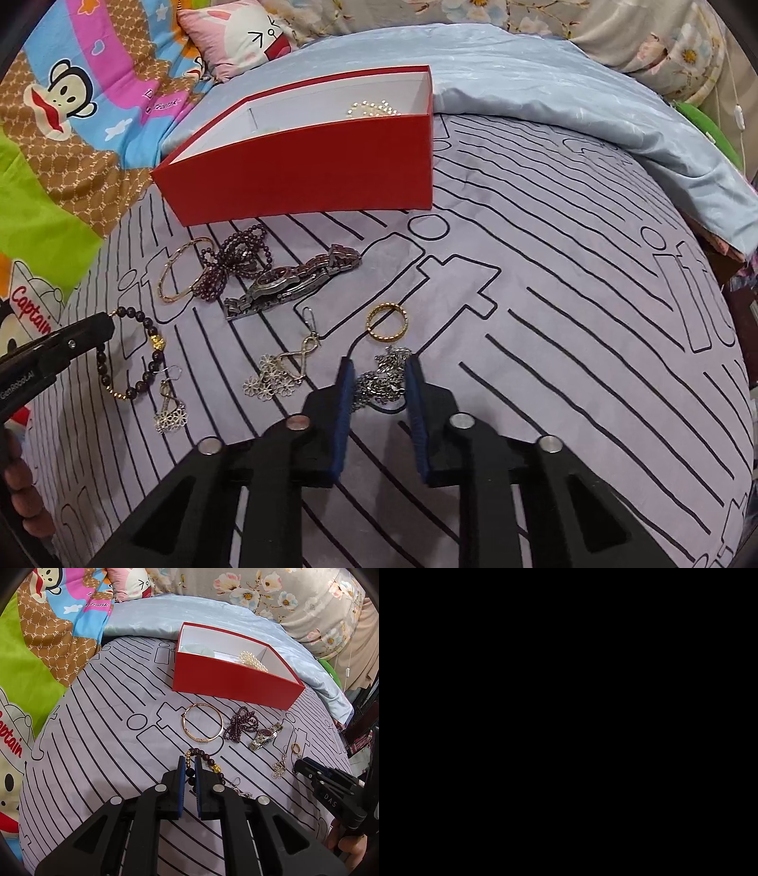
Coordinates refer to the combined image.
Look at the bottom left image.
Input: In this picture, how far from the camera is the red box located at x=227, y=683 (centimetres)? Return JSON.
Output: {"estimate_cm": 20.2}
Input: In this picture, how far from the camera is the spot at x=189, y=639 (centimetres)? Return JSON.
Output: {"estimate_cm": 31.0}
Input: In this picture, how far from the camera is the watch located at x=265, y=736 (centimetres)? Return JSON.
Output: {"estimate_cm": 18.4}
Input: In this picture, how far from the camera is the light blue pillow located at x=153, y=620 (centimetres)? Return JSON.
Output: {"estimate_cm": 32.8}
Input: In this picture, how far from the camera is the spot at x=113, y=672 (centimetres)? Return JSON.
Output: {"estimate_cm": 21.9}
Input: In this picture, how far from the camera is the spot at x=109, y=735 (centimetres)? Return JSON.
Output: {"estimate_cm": 15.2}
